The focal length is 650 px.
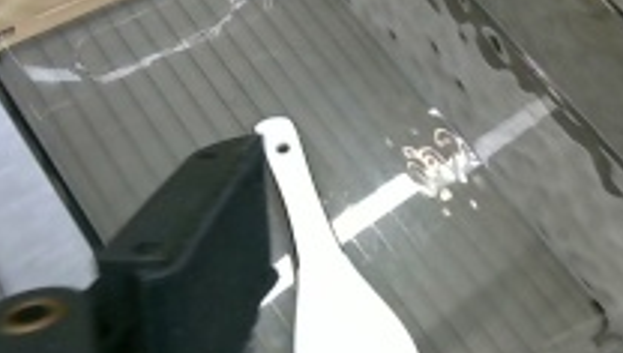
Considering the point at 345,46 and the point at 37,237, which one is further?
the point at 345,46

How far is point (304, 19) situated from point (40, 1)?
0.113 meters

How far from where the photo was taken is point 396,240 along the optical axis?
0.886 ft

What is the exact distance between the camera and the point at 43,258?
0.261m

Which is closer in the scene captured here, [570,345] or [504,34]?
[504,34]

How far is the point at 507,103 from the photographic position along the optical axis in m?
0.247

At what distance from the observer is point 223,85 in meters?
0.296

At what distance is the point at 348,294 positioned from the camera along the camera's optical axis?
0.246 metres

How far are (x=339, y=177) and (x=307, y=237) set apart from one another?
0.123ft

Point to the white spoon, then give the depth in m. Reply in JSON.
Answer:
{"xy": [333, 315], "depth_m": 0.242}

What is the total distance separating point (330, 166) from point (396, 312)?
2.68 inches

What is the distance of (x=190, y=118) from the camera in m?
0.288

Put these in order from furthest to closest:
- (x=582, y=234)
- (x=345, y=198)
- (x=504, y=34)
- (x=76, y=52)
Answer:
(x=76, y=52)
(x=345, y=198)
(x=582, y=234)
(x=504, y=34)

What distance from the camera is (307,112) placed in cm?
29.2

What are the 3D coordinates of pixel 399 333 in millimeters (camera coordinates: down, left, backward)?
(57, -33, -239)

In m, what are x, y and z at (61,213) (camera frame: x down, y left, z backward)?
(0.014, 0.094, -0.269)

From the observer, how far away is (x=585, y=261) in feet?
0.837

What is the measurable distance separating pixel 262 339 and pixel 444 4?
14.6cm
